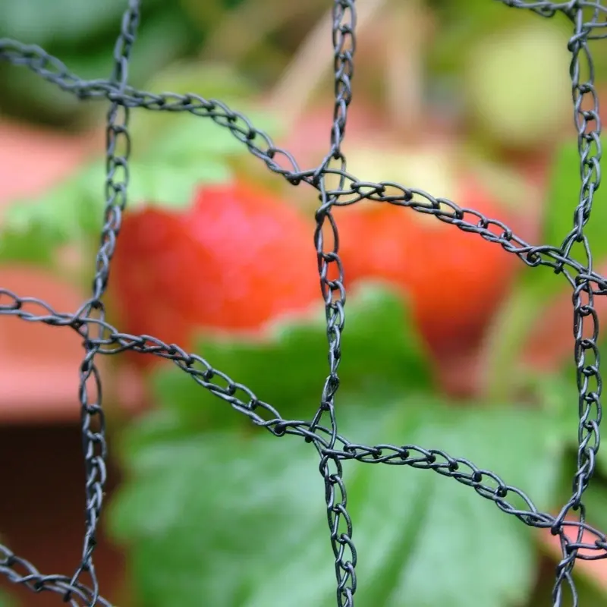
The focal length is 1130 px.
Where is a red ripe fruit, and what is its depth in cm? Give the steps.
Pixel: (213, 265)
Opposite edges: (110, 284), (312, 246)
Size in pixels = √((312 − 110)² + (284 − 246)²) = 206 px
True size ≈ 2.8 cm
Distance from the camera = focal length × true size ÷ size in pixels = 1130 × 2.8 ÷ 206 = 15.4 cm
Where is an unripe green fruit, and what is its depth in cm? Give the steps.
Pixel: (520, 84)
Opposite edges: (508, 146), (531, 19)
Size in pixels = √((531 − 508)² + (146 − 19)²) = 129 px
True size ≈ 2.1 cm
Distance from the camera = focal length × true size ÷ size in pixels = 1130 × 2.1 ÷ 129 = 18.4 cm
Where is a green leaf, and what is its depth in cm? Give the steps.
Pixel: (306, 360)
Opposite edges: (155, 392), (417, 338)
Size in pixels = √((417 − 155)² + (392 − 338)²) = 268 px
True size ≈ 3.2 cm
Distance from the camera = focal length × true size ÷ size in pixels = 1130 × 3.2 ÷ 268 = 13.5 cm
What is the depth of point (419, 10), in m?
0.191
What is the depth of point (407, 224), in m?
0.160
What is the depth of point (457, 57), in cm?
19.4
